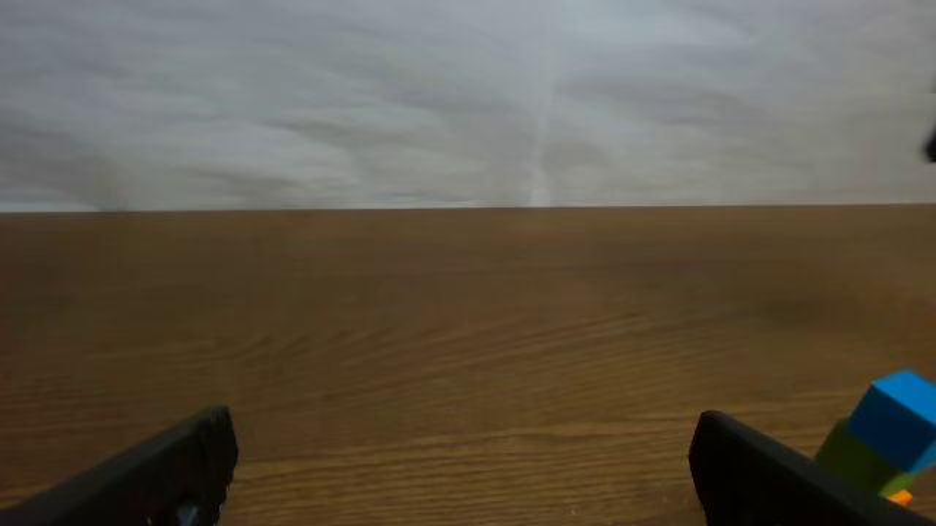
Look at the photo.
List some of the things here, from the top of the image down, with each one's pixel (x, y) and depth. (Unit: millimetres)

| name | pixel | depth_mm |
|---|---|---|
| blue cube | [895, 418] | 201 |
| green block | [841, 453] | 225 |

